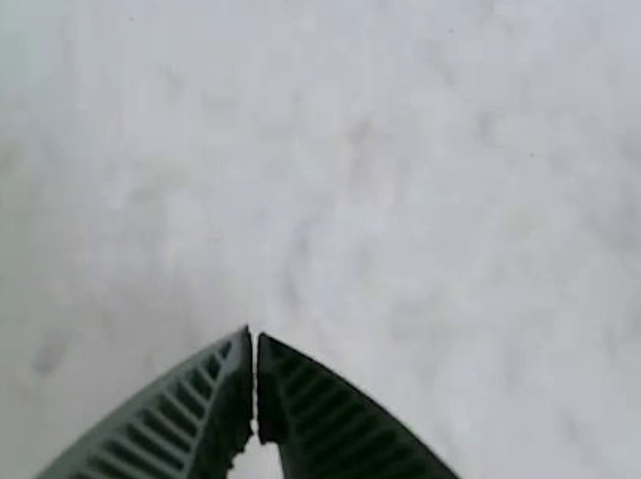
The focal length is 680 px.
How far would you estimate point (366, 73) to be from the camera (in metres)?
0.163

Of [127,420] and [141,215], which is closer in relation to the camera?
[127,420]

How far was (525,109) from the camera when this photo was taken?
0.517ft

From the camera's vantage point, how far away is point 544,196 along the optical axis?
15.5 cm

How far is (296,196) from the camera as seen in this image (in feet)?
0.526

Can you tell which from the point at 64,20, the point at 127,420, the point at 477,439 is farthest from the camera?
the point at 64,20

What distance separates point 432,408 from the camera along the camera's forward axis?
0.150 m

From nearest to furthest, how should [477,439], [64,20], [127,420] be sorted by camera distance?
1. [127,420]
2. [477,439]
3. [64,20]

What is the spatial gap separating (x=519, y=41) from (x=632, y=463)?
0.094 meters

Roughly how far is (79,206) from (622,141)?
0.418ft

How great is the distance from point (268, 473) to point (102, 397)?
0.043 m

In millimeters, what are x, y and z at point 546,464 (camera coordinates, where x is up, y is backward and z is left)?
(-47, -147, -47)

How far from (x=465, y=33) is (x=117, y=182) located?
9.1 cm

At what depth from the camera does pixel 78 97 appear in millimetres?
170

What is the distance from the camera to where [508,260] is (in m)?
0.153

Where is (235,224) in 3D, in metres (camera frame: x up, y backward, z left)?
(0.004, -0.161, 0.020)

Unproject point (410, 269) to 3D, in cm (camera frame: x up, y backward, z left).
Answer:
(-0.7, -15.5, -2.0)

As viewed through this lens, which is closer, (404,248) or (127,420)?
(127,420)

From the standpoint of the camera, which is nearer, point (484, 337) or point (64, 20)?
point (484, 337)

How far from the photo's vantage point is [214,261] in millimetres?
160

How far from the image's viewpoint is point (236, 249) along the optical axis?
6.29 inches

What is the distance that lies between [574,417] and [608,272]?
32 millimetres

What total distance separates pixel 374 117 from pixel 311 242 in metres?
0.033
